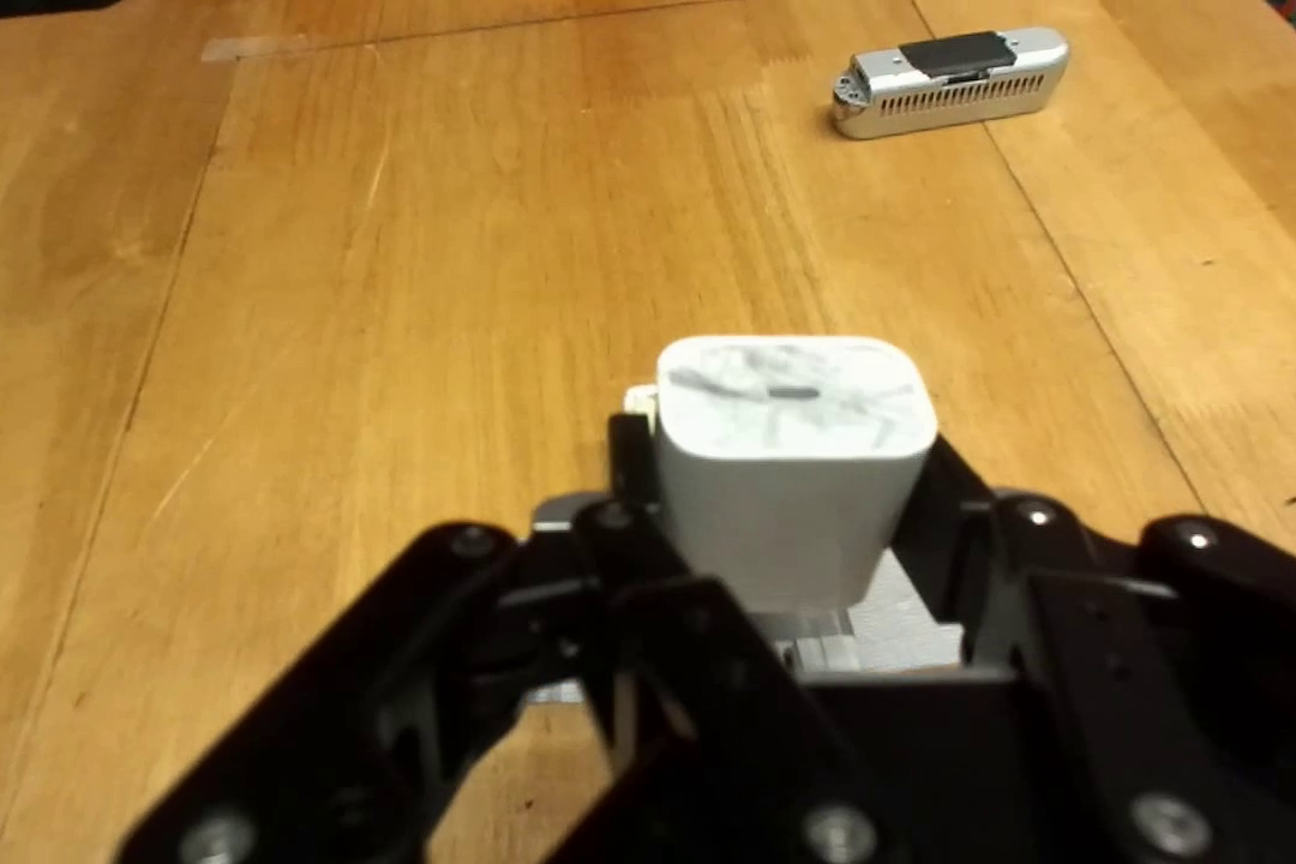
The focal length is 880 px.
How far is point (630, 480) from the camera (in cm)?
13.9
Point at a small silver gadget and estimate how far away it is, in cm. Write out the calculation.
Position in the image: (978, 76)
Edge pixels: (833, 99), (1067, 62)
Span in the image = √((1067 − 833)² + (99 − 62)²) = 237 px
Real span ≈ 8.8 cm
Depth = focal length × real span ÷ span in the image = 880 × 8.8 ÷ 237 = 32.7 cm
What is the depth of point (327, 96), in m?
0.382
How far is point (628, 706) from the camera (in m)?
0.106
